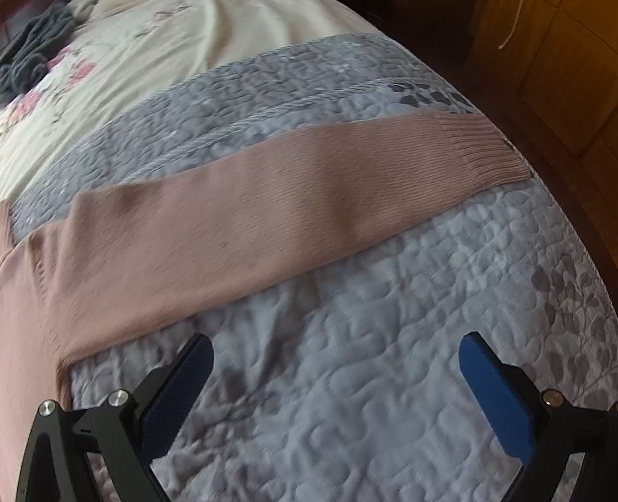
(1) The spot at pixel (236, 424) and the spot at pixel (346, 205): which one is nearer to the camera?
Solution: the spot at pixel (236, 424)
(2) Tell me how far into the scene the spot at pixel (411, 463) sits, measured from the camera.
Solution: 13.1 centimeters
(3) Who's closer to the camera, the spot at pixel (204, 261) or the spot at pixel (451, 127)?
Solution: the spot at pixel (204, 261)
(4) Find the distance between the spot at pixel (250, 198) and the camera.
Solution: 21.1 centimeters
(5) Find the depth of the spot at pixel (419, 268).
Solution: 18.4 centimeters
